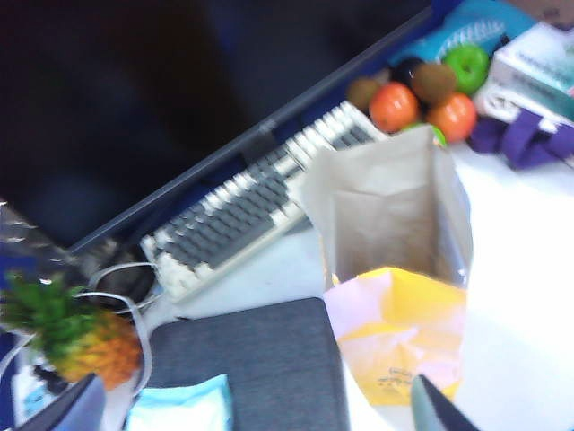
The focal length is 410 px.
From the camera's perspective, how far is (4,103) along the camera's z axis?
389mm

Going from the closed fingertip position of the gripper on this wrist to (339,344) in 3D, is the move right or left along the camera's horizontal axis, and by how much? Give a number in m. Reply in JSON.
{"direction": "right", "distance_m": 0.045}

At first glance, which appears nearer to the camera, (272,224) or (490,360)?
(490,360)

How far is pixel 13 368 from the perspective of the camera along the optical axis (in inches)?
24.00

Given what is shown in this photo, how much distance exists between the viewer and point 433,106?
0.645m

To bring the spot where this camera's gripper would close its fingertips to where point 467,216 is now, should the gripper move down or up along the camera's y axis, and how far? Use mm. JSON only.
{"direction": "up", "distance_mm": 38}

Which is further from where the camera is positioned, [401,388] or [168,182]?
[168,182]

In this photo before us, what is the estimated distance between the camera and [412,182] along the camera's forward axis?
37.8 centimetres

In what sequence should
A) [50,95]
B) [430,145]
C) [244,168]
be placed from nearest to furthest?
[430,145] < [50,95] < [244,168]

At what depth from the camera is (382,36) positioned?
1.944 feet

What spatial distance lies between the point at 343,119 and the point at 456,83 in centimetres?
18.7

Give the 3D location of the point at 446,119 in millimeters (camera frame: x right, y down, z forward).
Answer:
(235, -150, 635)

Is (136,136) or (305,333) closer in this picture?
(136,136)

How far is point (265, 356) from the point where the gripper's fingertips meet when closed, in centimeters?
46.0

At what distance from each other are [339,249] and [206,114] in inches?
9.94

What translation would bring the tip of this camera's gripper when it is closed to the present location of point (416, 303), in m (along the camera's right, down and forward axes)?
(0.093, 0.022, 0.185)

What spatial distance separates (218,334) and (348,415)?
20.4cm

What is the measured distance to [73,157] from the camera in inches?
17.91

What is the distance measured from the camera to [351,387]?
49.8cm

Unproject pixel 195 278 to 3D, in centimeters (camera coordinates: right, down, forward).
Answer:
(-15.4, 9.6, 63.0)

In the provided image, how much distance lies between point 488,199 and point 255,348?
39.6cm

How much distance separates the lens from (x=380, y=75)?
2.519ft

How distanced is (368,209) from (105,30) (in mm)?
313

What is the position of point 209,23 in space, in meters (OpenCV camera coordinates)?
(-0.094, -0.212, 0.449)

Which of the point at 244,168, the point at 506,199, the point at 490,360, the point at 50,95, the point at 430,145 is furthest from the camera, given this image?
the point at 244,168

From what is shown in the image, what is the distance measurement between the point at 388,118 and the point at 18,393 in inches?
27.23

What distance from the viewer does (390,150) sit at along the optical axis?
1.136 ft
